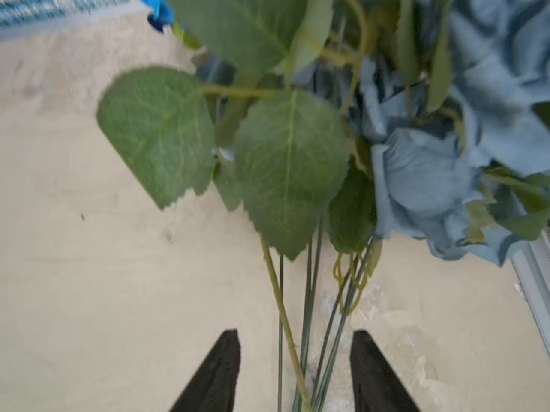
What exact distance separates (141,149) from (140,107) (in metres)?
0.01

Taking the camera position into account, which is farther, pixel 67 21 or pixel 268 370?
pixel 67 21

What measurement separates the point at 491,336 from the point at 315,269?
0.11m

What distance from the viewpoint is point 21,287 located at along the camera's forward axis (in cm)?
20.6

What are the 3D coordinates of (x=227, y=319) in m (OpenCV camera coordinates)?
(-0.029, 0.066, 0.189)

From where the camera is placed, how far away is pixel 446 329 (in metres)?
0.18

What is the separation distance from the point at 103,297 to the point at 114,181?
0.07m

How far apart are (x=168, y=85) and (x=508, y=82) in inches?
3.86

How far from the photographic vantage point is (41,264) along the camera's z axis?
20.8 centimetres

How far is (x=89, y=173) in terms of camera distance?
0.719ft

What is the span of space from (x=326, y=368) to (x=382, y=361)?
4.39 inches

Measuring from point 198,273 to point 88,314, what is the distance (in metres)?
0.07

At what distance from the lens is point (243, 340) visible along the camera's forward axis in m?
0.18

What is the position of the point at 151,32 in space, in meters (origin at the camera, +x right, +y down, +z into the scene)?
(-0.103, -0.137, 0.243)

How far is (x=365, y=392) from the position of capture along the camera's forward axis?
0.258 ft

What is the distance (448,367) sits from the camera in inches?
6.75

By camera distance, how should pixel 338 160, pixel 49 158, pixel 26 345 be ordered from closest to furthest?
pixel 338 160 < pixel 26 345 < pixel 49 158

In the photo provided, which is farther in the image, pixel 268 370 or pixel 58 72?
pixel 58 72

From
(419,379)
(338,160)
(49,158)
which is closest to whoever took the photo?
(338,160)

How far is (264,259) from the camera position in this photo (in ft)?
0.64

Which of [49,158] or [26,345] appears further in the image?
[49,158]

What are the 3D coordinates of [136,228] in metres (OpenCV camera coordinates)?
(-0.094, 0.014, 0.207)

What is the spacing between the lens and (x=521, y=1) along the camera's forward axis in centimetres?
7.5
